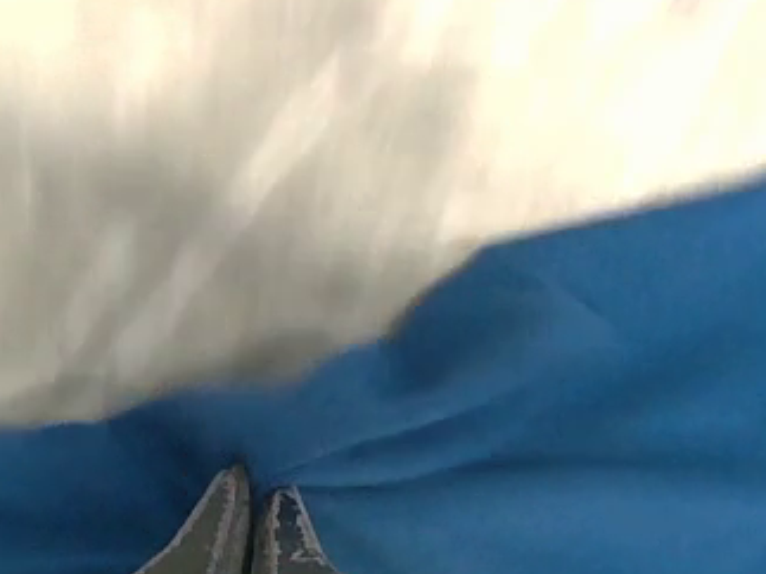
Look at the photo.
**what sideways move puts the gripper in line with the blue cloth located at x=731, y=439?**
4.7 inches to the right to line up with the blue cloth located at x=731, y=439.

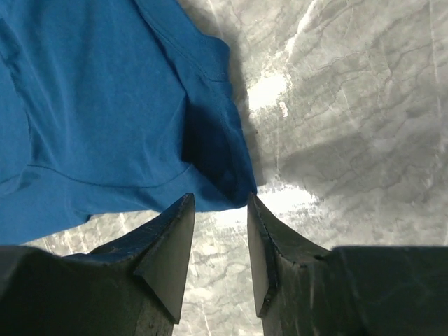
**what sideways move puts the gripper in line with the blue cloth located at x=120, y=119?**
2.9 inches to the left to line up with the blue cloth located at x=120, y=119.

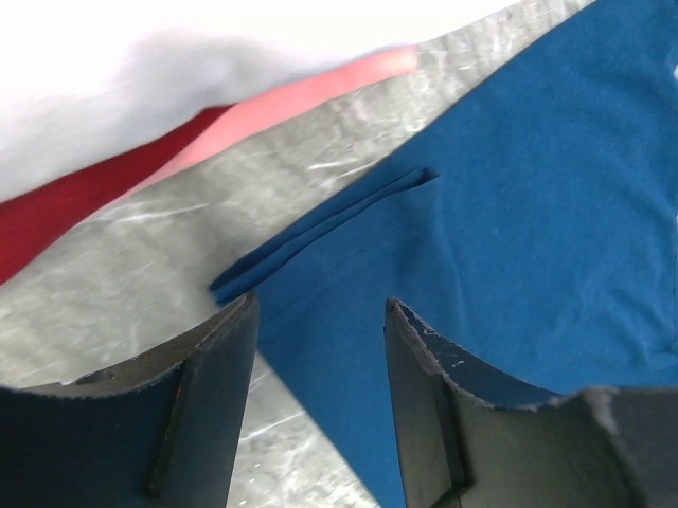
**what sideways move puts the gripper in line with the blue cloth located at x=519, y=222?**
4.6 inches to the right to line up with the blue cloth located at x=519, y=222.

